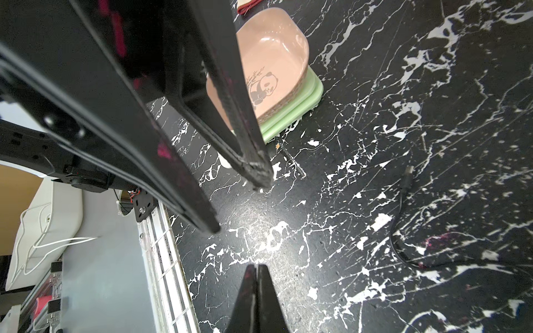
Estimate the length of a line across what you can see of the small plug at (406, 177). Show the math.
Actual size ≈ 2.8 cm
Endpoints: (403, 193), (410, 165)
Size in pixels = √((410 − 403)² + (193 − 165)²) = 29 px
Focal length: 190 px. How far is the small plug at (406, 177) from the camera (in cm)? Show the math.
Distance = focal length × actual size / size in pixels = 190 × 2.8 / 29 = 18.3 cm
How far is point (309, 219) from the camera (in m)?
0.229
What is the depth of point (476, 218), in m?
0.157
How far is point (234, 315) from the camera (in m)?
0.064
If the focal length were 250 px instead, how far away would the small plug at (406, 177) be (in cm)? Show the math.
Distance = focal length × actual size / size in pixels = 250 × 2.8 / 29 = 24.1 cm
